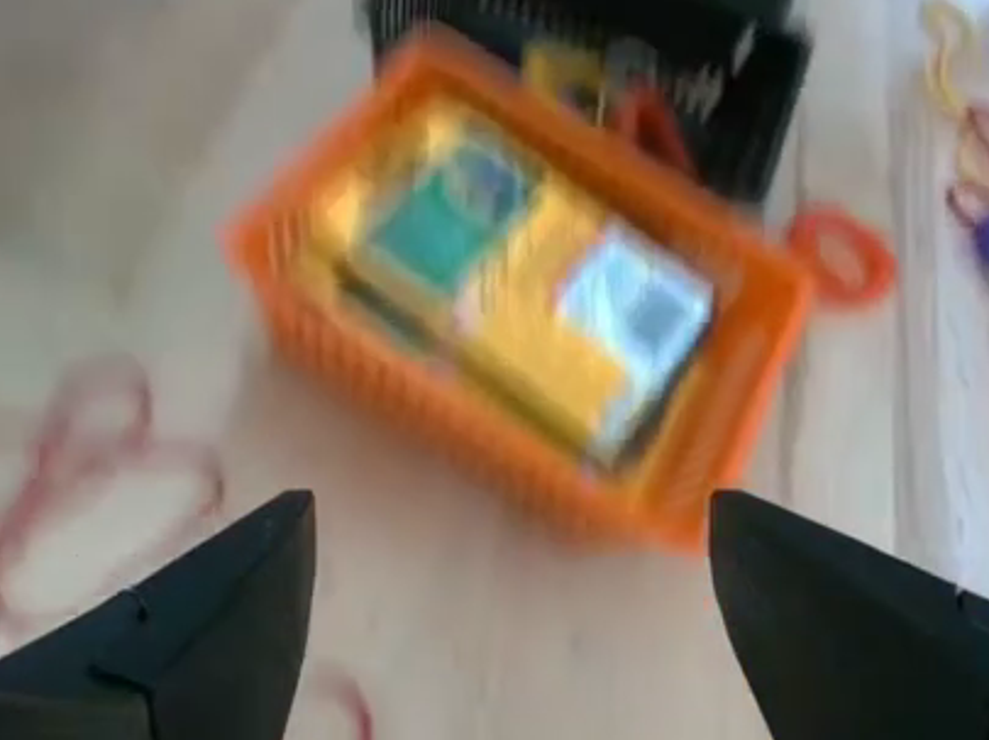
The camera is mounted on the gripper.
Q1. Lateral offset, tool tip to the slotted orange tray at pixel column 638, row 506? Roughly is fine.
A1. My estimate is 5 cm to the right.

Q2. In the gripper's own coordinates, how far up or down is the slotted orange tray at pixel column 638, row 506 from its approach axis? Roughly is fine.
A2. It's 6 cm down.

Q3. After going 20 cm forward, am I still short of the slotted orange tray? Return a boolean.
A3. False

